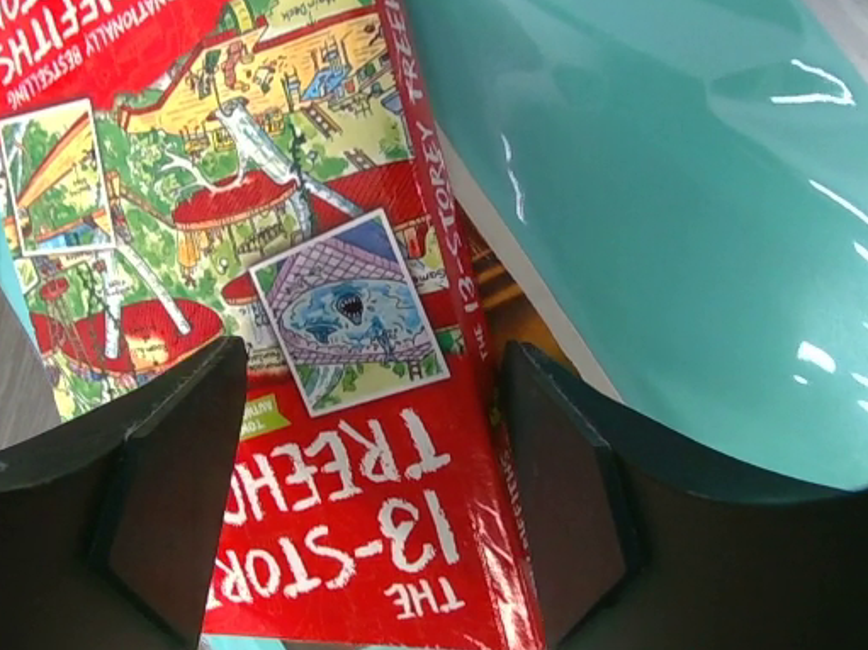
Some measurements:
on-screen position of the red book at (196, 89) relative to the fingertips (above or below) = Above.
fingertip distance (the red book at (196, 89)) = 7.3 centimeters.
